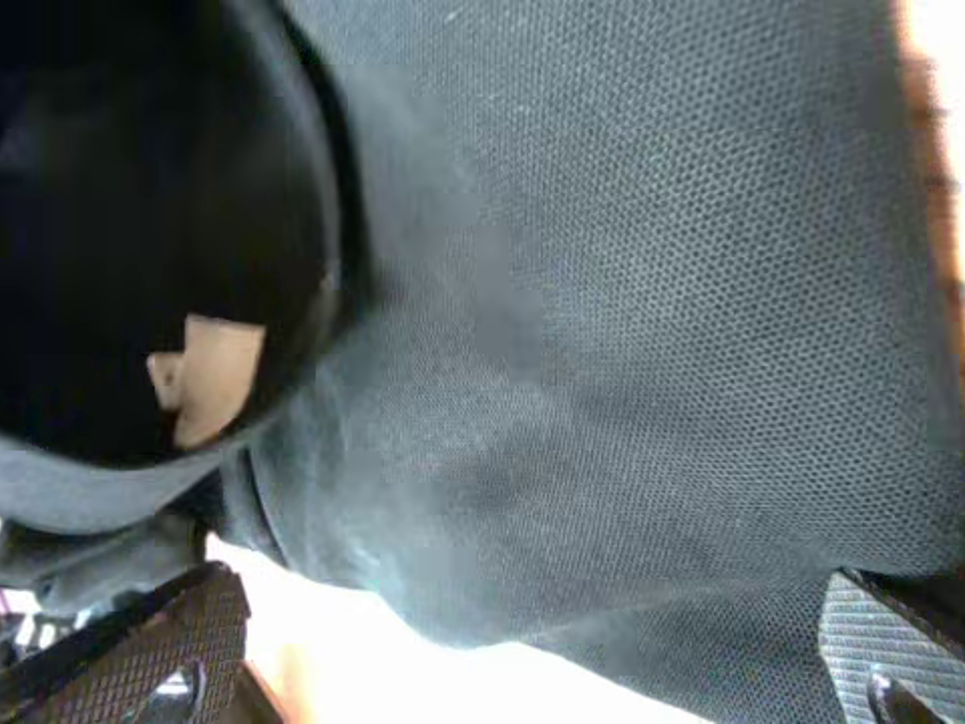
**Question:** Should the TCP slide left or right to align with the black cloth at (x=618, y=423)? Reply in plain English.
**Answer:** Hmm, right.

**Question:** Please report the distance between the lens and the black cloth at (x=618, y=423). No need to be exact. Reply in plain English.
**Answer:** Its depth is about 11 cm.

